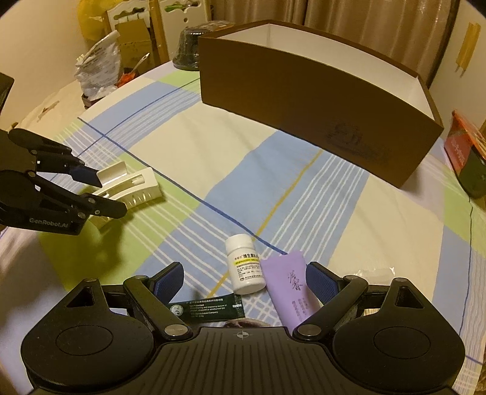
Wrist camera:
Does a 4 cm opening suffice to grasp the white pill bottle across its width?
(A) Yes
(B) No
-> (A)
The dark green tube located at column 210, row 308 to the purple tube located at column 292, row 286, how far?
(A) 6.8 cm
(B) 1.9 cm
(C) 3.6 cm
-> (A)
Before I go further, how long is the white pill bottle?
(A) 5.0 cm
(B) 2.7 cm
-> (A)
How far into the scene is the purple tube located at column 292, row 286, counting from the camera?
(A) 28.4 cm
(B) 46.4 cm
(C) 10.7 cm
(D) 17.4 cm
-> (D)
From this vantage point, how far off is the white pill bottle?
(A) 17.0 cm
(B) 36.8 cm
-> (A)
